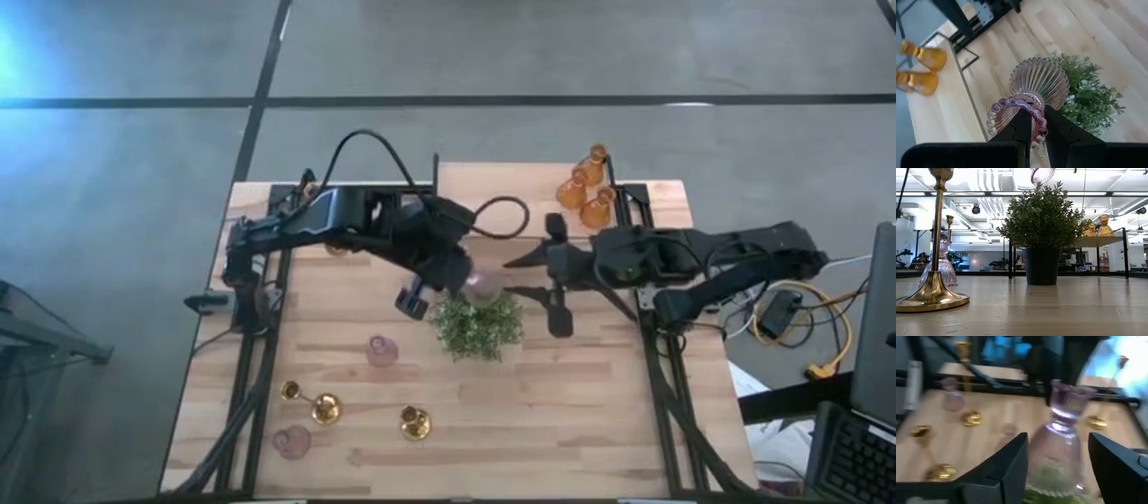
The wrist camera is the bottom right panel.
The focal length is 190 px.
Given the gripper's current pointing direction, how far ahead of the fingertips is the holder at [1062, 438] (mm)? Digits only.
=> 46
